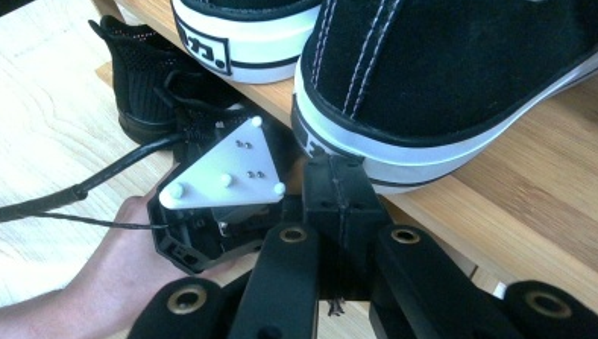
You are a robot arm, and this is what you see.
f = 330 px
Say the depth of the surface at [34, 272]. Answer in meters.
0.281 m.
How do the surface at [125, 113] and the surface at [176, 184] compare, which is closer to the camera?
The surface at [176, 184].
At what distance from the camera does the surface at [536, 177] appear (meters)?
0.132 m.
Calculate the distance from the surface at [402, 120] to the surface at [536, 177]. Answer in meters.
0.071 m.
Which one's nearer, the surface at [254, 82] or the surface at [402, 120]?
The surface at [402, 120].
